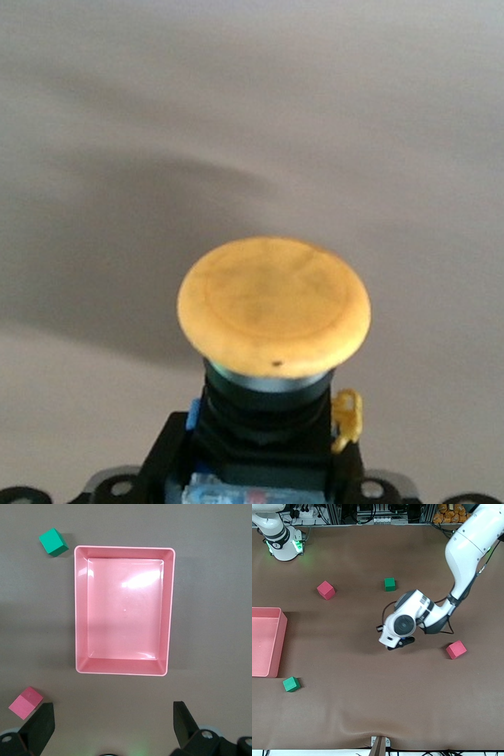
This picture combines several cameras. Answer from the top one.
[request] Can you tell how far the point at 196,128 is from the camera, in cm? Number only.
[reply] 15.7
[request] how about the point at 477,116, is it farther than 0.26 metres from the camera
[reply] No
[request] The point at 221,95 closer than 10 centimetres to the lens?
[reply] No
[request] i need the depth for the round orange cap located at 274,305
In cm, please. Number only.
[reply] 10.7
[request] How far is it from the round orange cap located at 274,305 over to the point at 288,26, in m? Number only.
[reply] 0.077
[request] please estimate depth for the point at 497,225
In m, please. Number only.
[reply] 0.163
